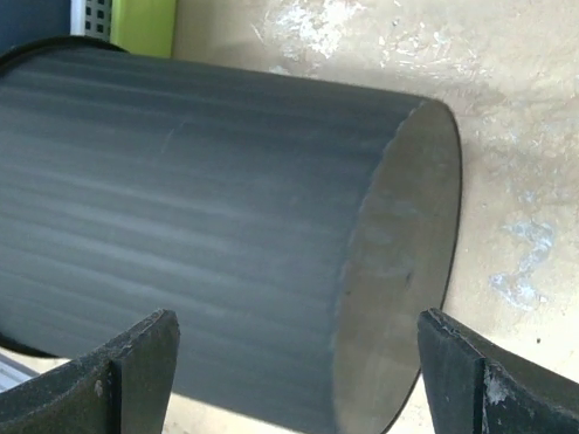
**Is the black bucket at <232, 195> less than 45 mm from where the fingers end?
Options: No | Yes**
No

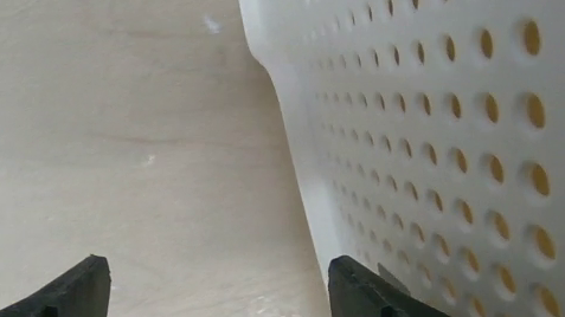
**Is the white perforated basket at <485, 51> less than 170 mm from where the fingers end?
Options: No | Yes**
Yes

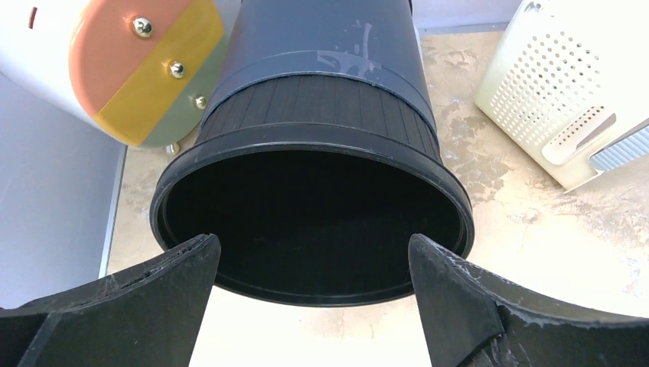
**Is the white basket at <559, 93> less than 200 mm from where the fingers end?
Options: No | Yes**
No

